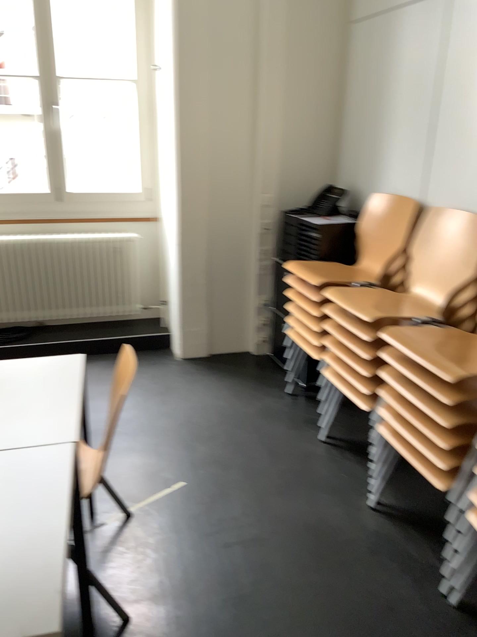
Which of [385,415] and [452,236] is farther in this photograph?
[452,236]

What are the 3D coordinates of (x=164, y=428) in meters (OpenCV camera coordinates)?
(-0.40, 0.63, 2.87)

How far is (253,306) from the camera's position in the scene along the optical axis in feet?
12.2

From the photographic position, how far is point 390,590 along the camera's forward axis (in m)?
1.91

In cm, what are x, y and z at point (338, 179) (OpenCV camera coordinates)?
(68, -89, 358)

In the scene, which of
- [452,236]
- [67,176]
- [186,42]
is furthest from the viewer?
[67,176]

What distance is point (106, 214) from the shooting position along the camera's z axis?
3.81 metres

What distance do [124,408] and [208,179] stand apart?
152 cm

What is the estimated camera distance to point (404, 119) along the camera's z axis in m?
2.78

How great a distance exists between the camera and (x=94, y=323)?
3.85 meters

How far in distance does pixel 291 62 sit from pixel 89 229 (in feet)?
5.75

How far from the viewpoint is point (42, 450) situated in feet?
4.66

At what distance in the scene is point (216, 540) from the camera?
211 cm

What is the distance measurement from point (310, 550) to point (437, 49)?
2.27m

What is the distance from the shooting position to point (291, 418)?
3.03 m

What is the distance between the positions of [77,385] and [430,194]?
1899mm

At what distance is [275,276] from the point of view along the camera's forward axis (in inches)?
136

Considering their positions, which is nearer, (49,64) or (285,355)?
(285,355)

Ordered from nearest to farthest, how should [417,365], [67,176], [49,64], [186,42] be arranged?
[417,365] < [186,42] < [49,64] < [67,176]

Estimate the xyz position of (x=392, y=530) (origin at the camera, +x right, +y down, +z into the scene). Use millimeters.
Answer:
(644, 907, 2199)

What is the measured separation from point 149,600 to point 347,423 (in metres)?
1.31

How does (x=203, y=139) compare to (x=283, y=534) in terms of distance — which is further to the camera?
(x=203, y=139)

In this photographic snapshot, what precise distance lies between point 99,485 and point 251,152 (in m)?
2.16
